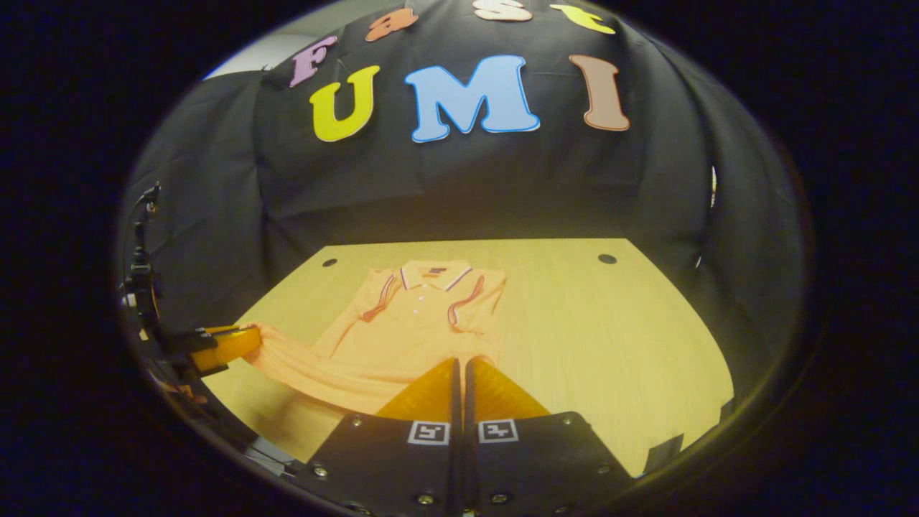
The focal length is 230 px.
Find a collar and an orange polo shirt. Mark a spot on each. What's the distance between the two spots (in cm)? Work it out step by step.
Collar: at (439, 273), depth: about 54.3 cm
Orange polo shirt: at (416, 320), depth: about 40.9 cm
Difference in the image plane: about 9.7 cm
Depth difference = 54.3 - 40.9 = 13.4 cm
Straight-line distance = sqrt(difference in the image plane^2 + depth difference^2) = sqrt(9.7^2 + 13.4^2) = 16.5 cm
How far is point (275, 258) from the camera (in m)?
0.835
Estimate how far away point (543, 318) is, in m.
0.387
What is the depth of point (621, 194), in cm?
55.0
